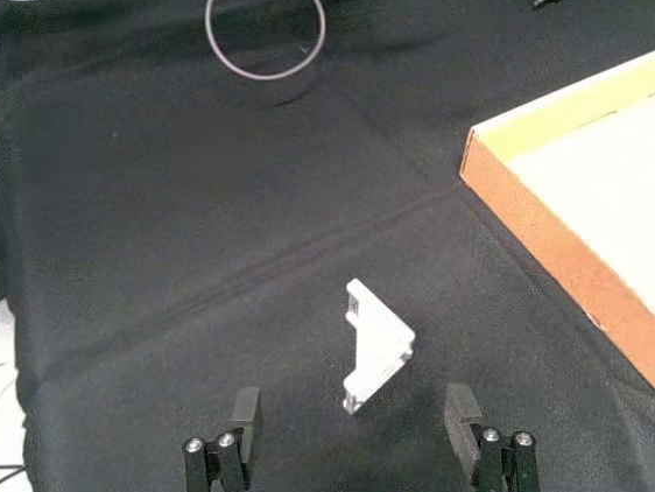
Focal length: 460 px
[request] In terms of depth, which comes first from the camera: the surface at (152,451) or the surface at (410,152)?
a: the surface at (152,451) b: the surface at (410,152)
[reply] a: the surface at (152,451)
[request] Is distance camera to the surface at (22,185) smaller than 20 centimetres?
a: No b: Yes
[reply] a: No
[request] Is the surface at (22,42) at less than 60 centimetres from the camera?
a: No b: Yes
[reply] b: Yes
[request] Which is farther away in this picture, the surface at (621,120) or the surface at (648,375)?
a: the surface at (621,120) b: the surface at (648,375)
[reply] a: the surface at (621,120)
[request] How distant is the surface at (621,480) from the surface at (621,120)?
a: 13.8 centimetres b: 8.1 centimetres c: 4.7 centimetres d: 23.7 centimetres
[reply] d: 23.7 centimetres
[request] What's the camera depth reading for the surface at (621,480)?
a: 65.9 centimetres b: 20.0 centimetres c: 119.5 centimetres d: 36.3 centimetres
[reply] b: 20.0 centimetres
